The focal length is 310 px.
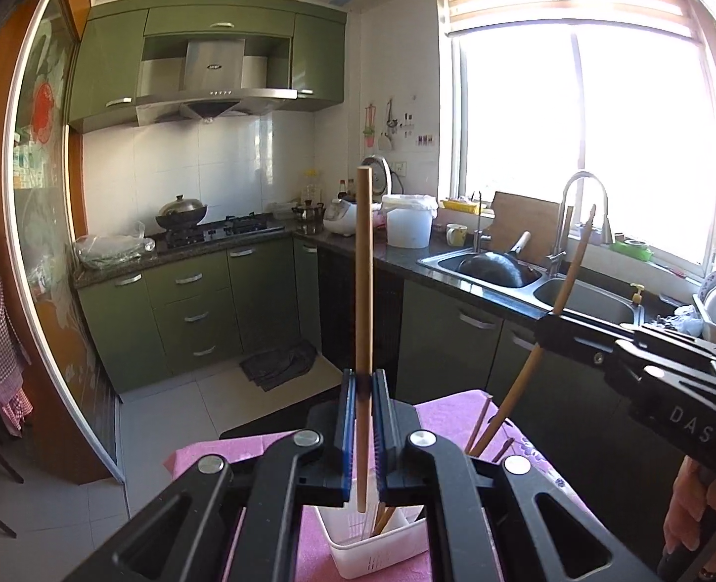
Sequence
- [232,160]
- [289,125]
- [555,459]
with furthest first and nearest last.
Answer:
1. [289,125]
2. [232,160]
3. [555,459]

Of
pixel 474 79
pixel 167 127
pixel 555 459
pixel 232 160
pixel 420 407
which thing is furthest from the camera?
pixel 232 160

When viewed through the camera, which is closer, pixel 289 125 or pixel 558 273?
pixel 558 273

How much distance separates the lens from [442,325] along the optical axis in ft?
3.147

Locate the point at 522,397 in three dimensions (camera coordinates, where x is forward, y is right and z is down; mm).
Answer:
(743, 474, 301)

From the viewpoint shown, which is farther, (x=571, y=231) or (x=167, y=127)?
(x=167, y=127)

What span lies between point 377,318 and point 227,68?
167.2 centimetres

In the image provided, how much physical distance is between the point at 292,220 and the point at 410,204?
97.5 centimetres

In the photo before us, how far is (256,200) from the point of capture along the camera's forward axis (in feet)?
6.642

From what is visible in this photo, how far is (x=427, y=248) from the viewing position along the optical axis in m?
1.271

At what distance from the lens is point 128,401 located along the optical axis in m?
1.331

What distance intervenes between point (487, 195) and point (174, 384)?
202.5cm

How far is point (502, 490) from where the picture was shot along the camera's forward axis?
5.6cm

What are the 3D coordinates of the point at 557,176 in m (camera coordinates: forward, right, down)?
(1.080, 0.885, -0.525)

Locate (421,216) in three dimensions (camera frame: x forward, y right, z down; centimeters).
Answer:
(123.3, 26.5, -31.6)

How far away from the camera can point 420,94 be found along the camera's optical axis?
4.587 feet

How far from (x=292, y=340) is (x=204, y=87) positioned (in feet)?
5.552

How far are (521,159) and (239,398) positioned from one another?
1.894 m

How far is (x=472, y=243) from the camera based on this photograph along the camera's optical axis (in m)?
1.306

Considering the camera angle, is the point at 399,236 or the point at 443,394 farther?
the point at 399,236

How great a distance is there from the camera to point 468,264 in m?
1.038

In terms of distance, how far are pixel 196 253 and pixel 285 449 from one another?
5.135 feet

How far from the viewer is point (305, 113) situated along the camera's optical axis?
2.020 meters
